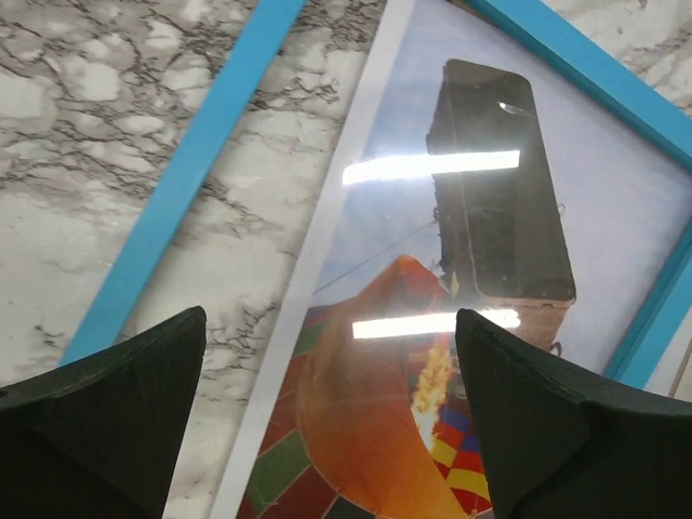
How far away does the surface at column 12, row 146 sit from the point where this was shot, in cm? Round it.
23 centimetres or so.
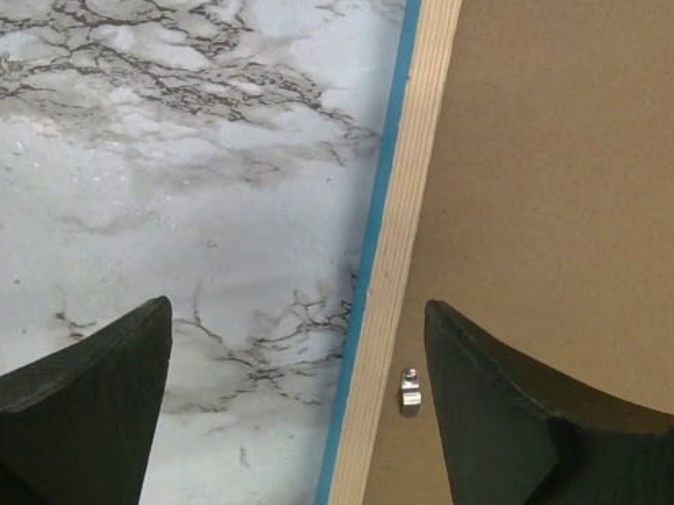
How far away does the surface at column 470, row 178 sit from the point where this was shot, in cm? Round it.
21 centimetres or so.
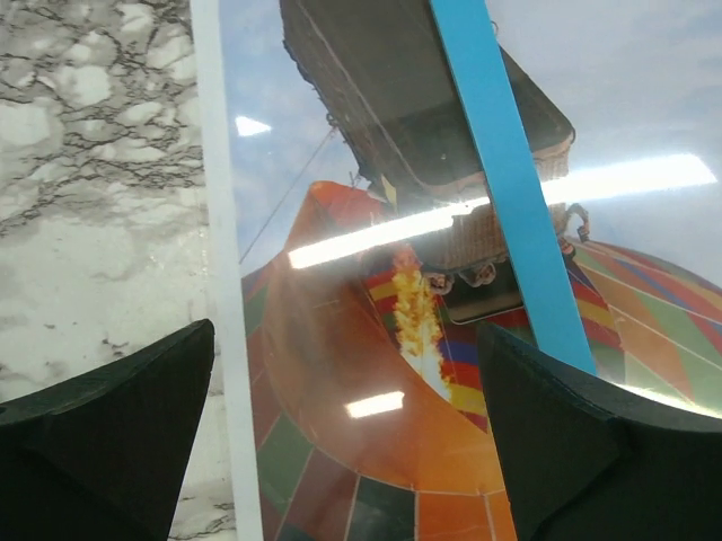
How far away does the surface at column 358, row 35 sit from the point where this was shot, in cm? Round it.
23 centimetres or so.
